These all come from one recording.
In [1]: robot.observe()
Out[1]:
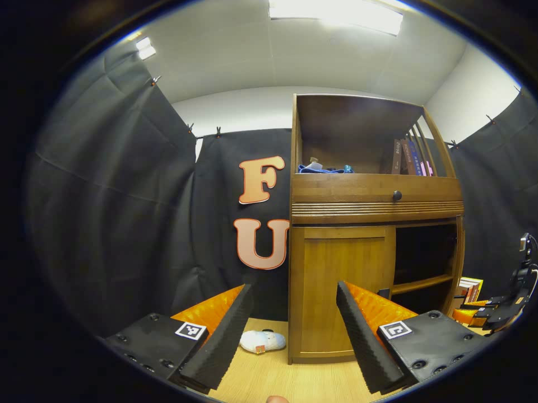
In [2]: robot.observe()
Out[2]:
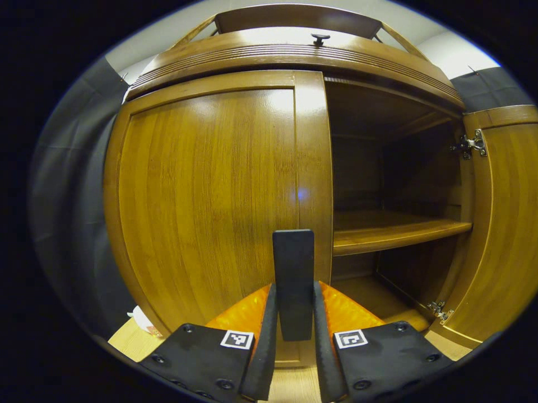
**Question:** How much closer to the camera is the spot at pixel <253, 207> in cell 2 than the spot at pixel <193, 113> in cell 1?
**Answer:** 180.2 centimeters

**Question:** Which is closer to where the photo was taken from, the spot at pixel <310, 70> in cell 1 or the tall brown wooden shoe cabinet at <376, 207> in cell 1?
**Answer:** The tall brown wooden shoe cabinet at <376, 207> in cell 1

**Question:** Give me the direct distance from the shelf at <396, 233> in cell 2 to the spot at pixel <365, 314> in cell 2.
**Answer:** About 18.3 centimeters

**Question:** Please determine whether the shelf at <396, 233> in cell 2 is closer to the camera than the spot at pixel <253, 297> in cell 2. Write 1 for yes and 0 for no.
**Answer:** 0

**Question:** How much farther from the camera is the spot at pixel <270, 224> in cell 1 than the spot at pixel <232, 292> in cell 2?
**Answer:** 81.6 centimeters

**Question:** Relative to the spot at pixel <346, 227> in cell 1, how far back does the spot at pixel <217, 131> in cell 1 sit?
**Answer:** About 92.3 centimeters

